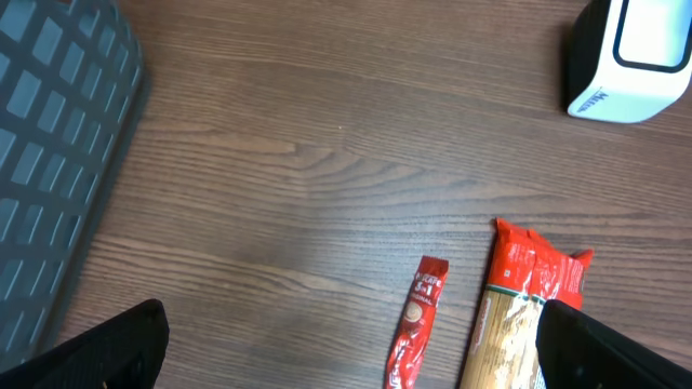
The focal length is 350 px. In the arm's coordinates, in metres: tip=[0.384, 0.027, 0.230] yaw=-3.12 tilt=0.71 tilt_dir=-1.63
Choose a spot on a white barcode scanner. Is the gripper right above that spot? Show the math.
White barcode scanner: at (634, 59)
Going straight down, the gripper lands at: (329, 294)
Offset right in the image ≈ 0.275 m
Offset up in the image ≈ 0.213 m
Image right, in the arm's axes = (cos(yaw), sin(yaw)) = (cos(-3.12), sin(-3.12)) = (-1.000, -0.022)
Image up, in the arm's axes = (-sin(yaw), cos(yaw)) = (0.022, -1.000)
Move = offset right × image right + offset up × image up = 0.275 × (-1.000, -0.022) + 0.213 × (0.022, -1.000) = (-0.270, -0.219) m
Target = tip + move = (0.384, 0.027) + (-0.270, -0.219) = (0.114, -0.192) m
Length of the move = √((-0.270)² + (-0.219)²) = 0.348 m
Lined up (within 0.02 m)? 0.348 ≥ 0.02, so no
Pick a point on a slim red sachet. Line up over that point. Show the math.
Slim red sachet: at (416, 322)
Going straight down, the gripper lands at: (329, 294)
Offset right in the image ≈ 0.077 m
Offset up in the image ≈ -0.022 m
Image right, in the arm's axes = (cos(yaw), sin(yaw)) = (cos(-3.12), sin(-3.12)) = (-1.000, -0.022)
Image up, in the arm's axes = (-sin(yaw), cos(yaw)) = (0.022, -1.000)
Move = offset right × image right + offset up × image up = 0.077 × (-1.000, -0.022) + (-0.022) × (0.022, -1.000) = (-0.077, 0.020) m
Target = tip + move = (0.384, 0.027) + (-0.077, 0.020) = (0.307, 0.047) m
Length of the move = √((-0.077)² + 0.020²) = 0.080 m
Already lined up (within 0.02 m)? 0.080 ≥ 0.02, so no
